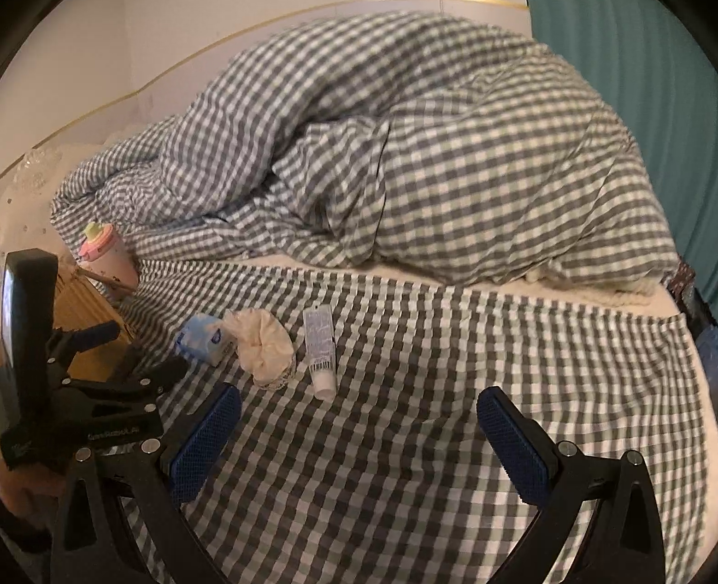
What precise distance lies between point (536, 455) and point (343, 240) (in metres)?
0.31

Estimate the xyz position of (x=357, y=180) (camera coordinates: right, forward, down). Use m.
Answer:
(-0.001, 0.268, -0.110)

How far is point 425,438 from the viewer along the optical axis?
19.6 centimetres

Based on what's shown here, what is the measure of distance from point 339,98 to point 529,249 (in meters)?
0.26

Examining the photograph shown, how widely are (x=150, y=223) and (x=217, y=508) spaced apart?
48.8 centimetres

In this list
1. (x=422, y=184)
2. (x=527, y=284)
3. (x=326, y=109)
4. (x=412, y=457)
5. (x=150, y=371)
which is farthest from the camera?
(x=527, y=284)

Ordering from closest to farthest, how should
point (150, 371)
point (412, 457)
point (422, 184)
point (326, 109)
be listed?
point (150, 371) < point (412, 457) < point (422, 184) < point (326, 109)

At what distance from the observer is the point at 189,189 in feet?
1.17

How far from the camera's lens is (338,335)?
0.956 feet

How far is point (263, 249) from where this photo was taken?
0.42 metres

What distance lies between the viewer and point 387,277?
0.34 metres

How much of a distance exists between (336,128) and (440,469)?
325 millimetres

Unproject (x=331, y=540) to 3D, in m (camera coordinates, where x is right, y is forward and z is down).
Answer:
(-0.021, 0.145, 0.177)

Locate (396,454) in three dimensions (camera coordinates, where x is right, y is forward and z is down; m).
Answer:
(0.029, 0.190, 0.123)

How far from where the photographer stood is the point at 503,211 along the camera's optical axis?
0.771ft

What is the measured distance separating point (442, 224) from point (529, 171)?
0.10 metres

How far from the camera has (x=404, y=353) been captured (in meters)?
0.26

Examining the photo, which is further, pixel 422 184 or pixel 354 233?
pixel 354 233

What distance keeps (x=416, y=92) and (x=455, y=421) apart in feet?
1.11

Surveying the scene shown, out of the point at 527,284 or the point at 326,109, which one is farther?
the point at 527,284

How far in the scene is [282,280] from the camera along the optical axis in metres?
0.36

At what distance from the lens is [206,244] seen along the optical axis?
418 mm

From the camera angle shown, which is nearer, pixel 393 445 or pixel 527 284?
pixel 393 445
